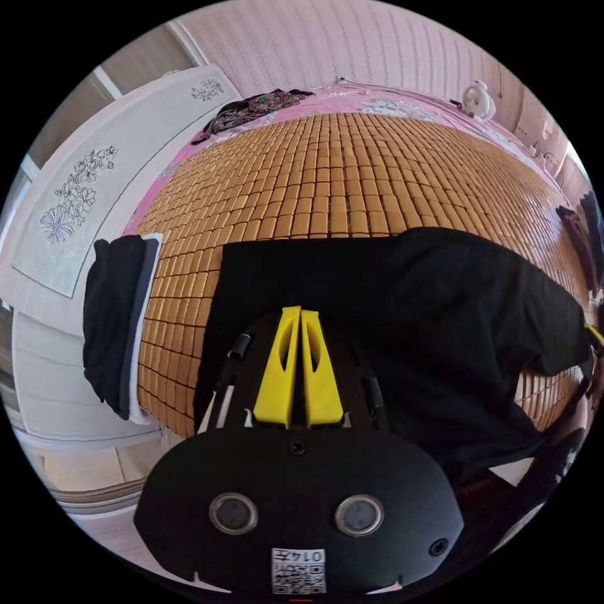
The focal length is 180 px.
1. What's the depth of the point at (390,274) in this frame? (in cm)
16.0
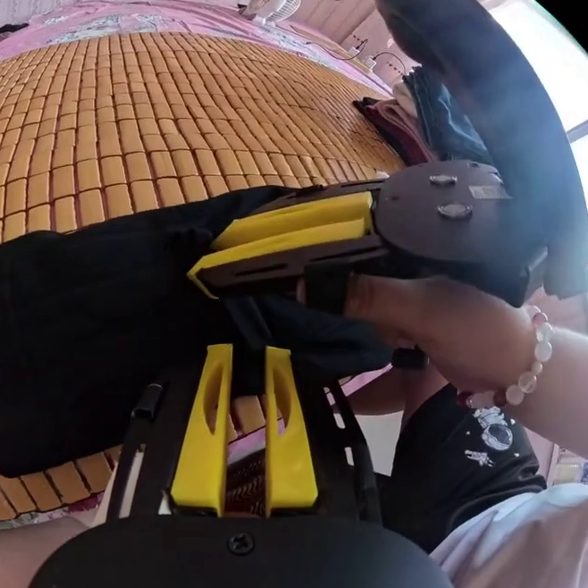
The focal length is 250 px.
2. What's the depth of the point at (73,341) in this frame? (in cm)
10.8
